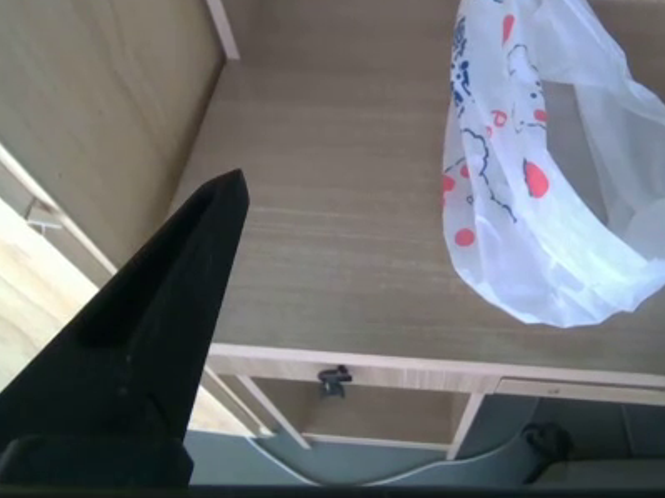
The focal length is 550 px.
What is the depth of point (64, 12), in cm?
37.2
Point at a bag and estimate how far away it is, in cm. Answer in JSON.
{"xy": [542, 199], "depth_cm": 38.9}
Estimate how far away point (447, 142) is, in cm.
50.9
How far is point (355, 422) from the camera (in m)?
0.97
